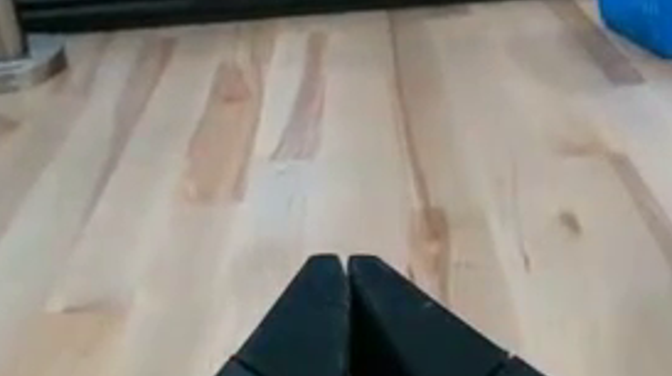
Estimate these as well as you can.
what's the real distance the spot at pixel column 670, row 106 to the spot at pixel column 286, row 111
Use centimeters.
24.6cm
Is distance camera to the spot at pixel column 126, row 97 smaller than 30cm? Return a boolean.
false
72cm: is the spot at pixel column 535, row 357 farther than that from the camera? Return a boolean.
false
Which of the spot at pixel column 166, row 210 or the spot at pixel column 195, row 35 is the shorter distance from the camera?
the spot at pixel column 166, row 210
the spot at pixel column 658, row 369 vs the spot at pixel column 286, row 111, which is further away
the spot at pixel column 286, row 111
How far back from the lens is the spot at pixel column 670, row 106 in centimeters?
51.5cm
